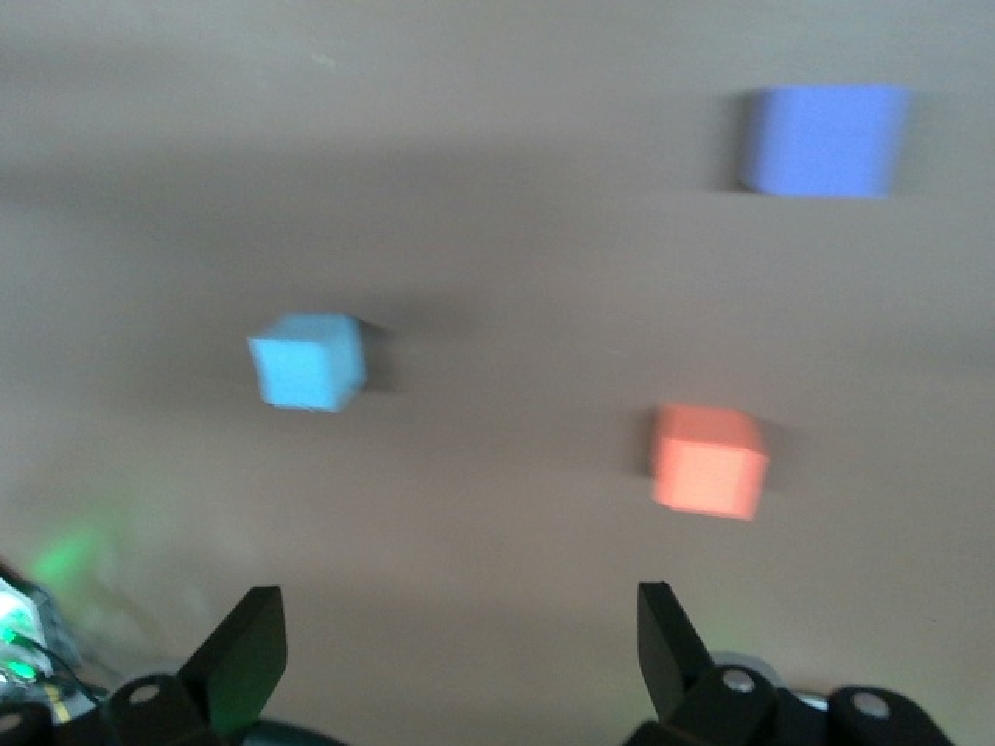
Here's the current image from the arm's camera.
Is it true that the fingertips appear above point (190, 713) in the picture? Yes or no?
Yes.

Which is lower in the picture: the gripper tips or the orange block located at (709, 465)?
The gripper tips.

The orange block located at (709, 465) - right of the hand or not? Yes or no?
Yes.

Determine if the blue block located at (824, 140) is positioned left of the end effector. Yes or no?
No.

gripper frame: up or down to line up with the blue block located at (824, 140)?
Up.

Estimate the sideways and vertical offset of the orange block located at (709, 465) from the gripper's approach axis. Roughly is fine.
Right by 17 centimetres, then down by 4 centimetres.

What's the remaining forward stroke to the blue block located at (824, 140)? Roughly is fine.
20 centimetres.

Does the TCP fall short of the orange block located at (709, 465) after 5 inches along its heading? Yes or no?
Yes.

